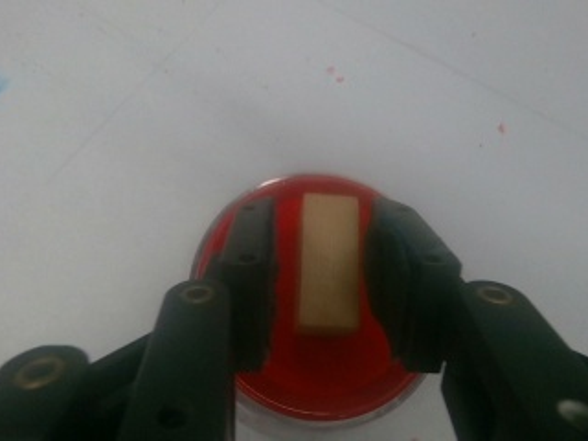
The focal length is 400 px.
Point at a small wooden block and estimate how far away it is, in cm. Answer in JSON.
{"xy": [329, 263], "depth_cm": 9.3}
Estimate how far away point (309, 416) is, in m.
0.110
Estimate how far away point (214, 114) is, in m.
0.159
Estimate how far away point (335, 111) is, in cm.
16.3
